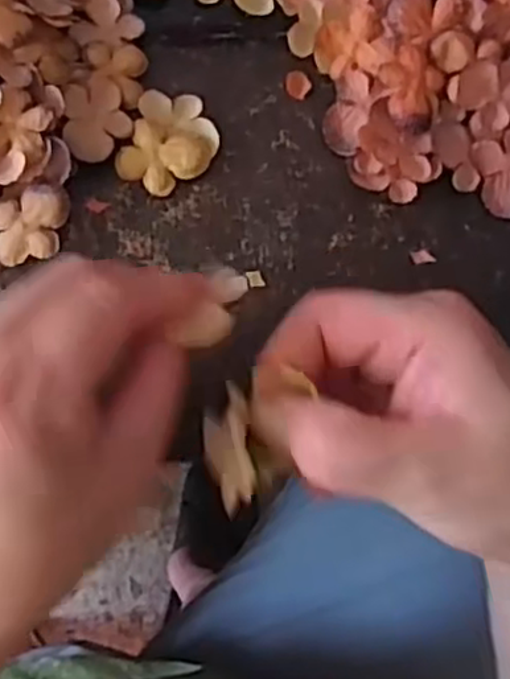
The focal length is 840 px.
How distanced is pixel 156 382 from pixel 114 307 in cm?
3.3

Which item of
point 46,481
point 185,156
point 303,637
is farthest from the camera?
point 303,637

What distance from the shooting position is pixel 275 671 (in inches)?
20.34

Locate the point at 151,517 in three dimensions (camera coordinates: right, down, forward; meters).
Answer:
(-0.133, 0.222, 1.095)

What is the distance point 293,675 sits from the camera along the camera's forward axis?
0.516 meters

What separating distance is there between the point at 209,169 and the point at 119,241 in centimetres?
5.0

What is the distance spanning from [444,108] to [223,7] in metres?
0.109

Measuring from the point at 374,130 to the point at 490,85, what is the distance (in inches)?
2.12

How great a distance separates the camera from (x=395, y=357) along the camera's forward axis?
27.0cm

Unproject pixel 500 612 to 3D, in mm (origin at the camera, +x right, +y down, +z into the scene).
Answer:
(85, 95, 325)

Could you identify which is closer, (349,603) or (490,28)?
(490,28)

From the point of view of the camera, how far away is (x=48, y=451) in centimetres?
22.5

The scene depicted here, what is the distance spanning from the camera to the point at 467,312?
0.268m

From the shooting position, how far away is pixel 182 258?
347 millimetres

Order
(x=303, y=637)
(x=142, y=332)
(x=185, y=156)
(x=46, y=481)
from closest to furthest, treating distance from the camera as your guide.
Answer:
1. (x=46, y=481)
2. (x=142, y=332)
3. (x=185, y=156)
4. (x=303, y=637)

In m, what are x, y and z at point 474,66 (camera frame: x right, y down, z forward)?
(0.094, -0.117, 0.358)

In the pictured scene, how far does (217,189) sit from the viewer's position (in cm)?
35.5

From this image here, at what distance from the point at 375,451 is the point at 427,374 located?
29 millimetres

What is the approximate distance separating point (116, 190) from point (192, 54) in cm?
7.4

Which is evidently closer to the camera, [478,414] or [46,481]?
[46,481]

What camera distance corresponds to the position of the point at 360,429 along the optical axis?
10.20 inches

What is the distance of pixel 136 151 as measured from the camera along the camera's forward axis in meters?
0.348
